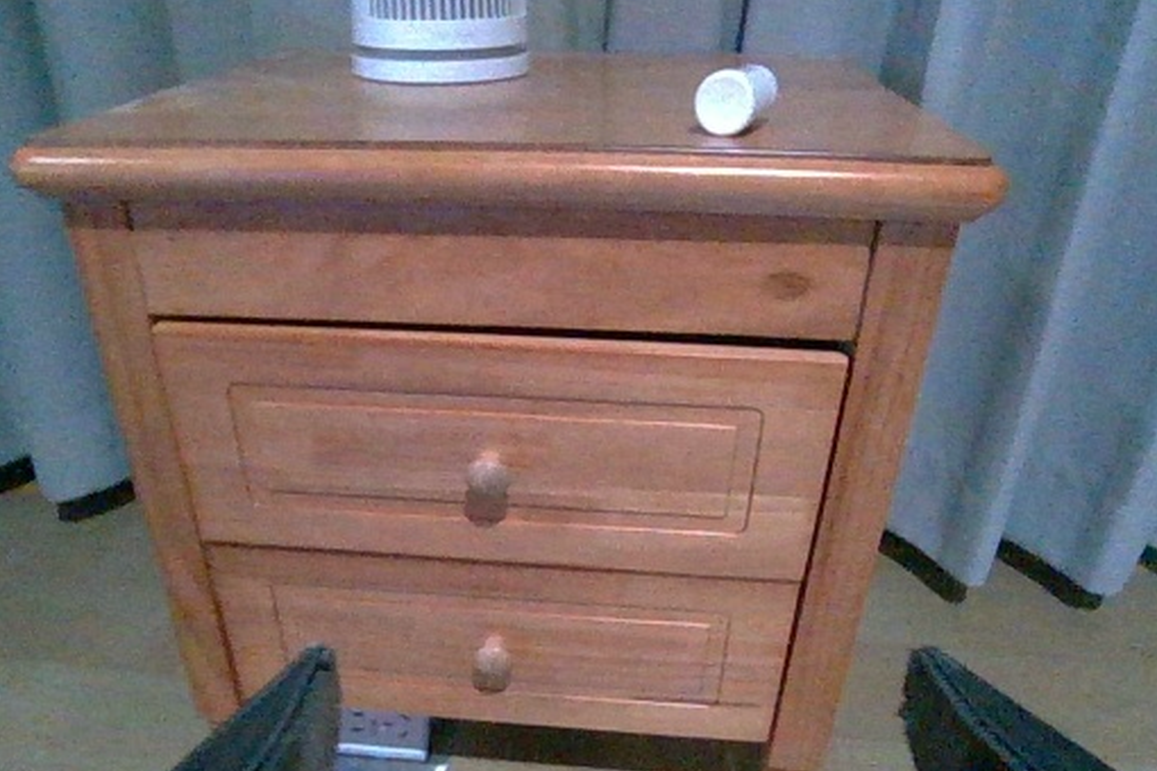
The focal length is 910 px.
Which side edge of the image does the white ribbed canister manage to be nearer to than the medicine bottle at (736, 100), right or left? Left.
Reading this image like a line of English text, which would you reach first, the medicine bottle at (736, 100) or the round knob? The round knob.
